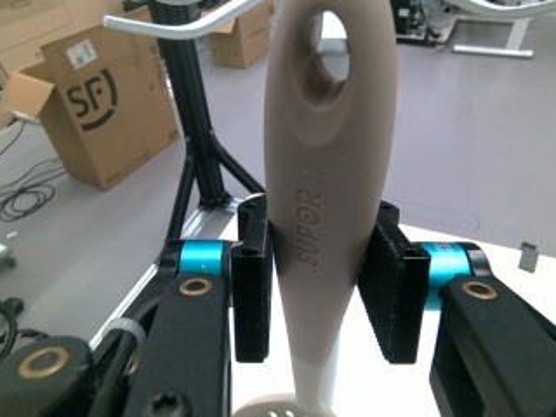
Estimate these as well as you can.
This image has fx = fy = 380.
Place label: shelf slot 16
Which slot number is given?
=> Slot 16
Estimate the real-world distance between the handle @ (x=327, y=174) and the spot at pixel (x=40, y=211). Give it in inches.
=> 75.1 inches.
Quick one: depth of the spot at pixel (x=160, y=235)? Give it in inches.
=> 59.1 inches.
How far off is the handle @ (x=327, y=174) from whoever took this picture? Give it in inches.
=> 3.2 inches.
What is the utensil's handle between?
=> The handle is between the two black gripper jaws.
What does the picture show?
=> A black gripper with blue parts holds a beige kitchen utensil upright by its handle above a white surface, with cardboard boxes on the floor behind.
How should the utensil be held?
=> Firmly, by its handle.
